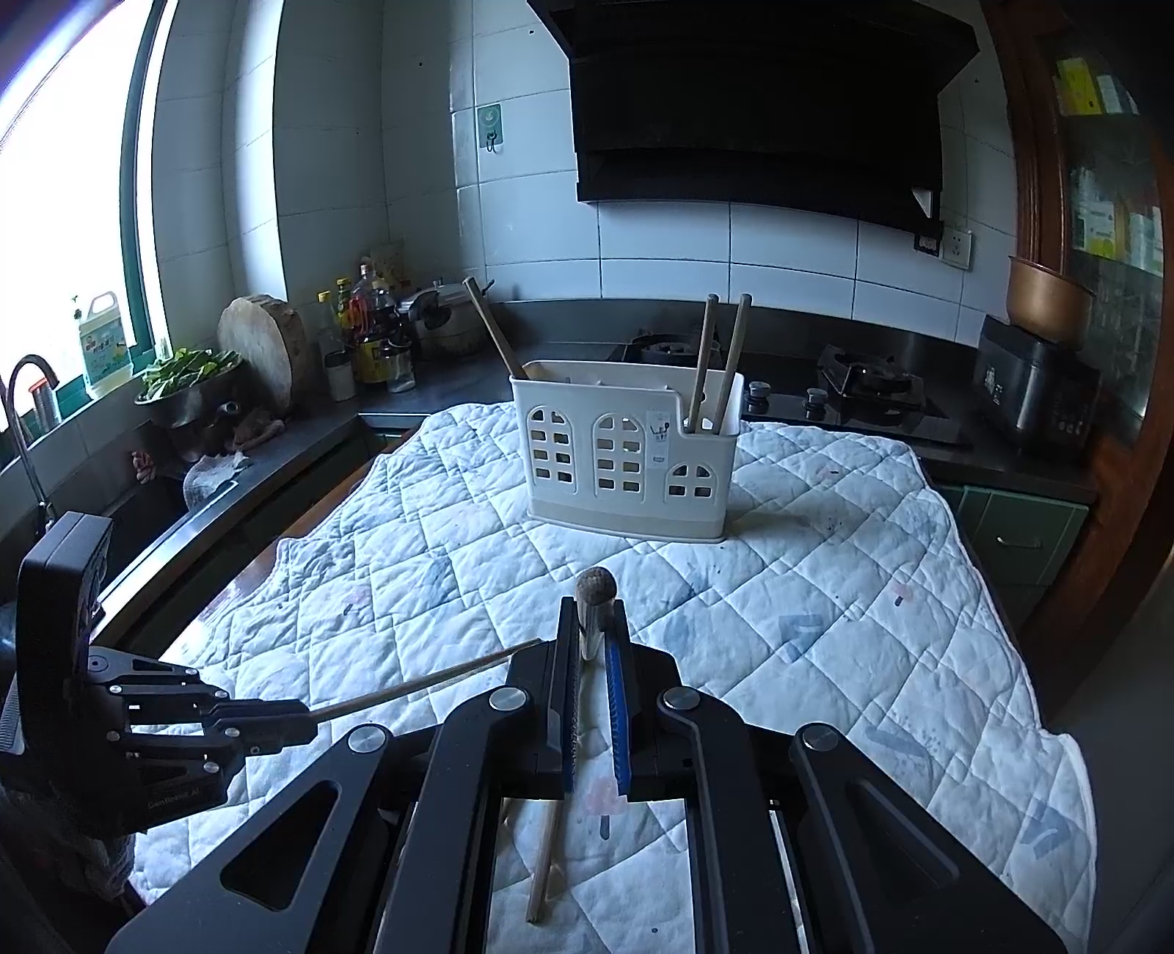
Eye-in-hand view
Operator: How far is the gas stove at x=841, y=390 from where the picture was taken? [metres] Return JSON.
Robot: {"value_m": 0.771}
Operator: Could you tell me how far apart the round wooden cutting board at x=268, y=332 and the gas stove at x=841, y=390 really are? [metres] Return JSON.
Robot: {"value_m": 1.157}
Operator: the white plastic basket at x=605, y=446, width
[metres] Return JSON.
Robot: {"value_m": 0.187}
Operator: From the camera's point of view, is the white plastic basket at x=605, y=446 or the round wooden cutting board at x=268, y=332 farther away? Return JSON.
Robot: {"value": "round wooden cutting board"}
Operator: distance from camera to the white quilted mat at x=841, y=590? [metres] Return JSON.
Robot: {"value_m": 0.334}
